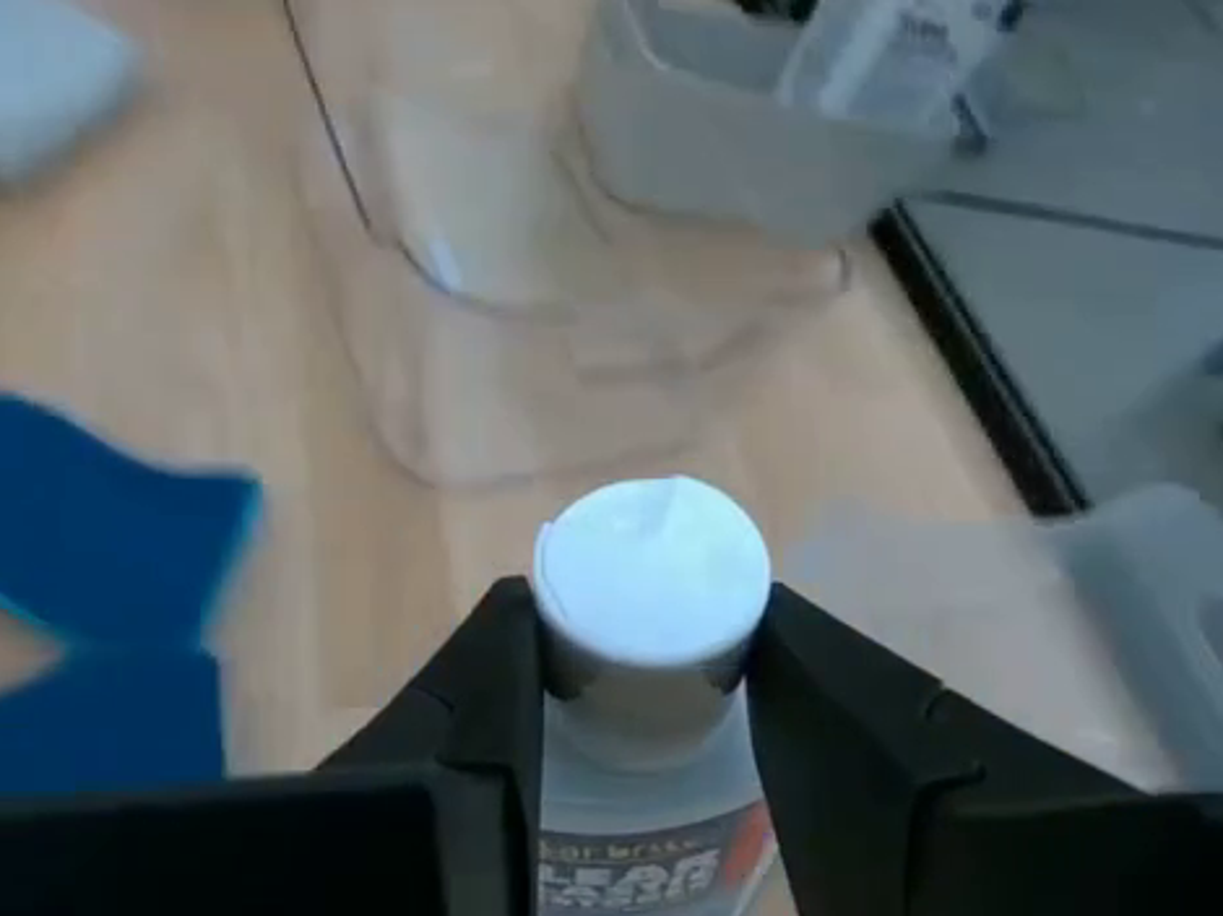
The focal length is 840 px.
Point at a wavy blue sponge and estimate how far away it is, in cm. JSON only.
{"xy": [6, 508], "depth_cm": 25.4}
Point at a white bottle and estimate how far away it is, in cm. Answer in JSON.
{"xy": [654, 568], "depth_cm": 9.9}
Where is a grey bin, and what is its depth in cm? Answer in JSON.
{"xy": [706, 152], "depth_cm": 44.2}
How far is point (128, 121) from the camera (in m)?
0.39
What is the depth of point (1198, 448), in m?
2.13
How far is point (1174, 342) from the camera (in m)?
2.42
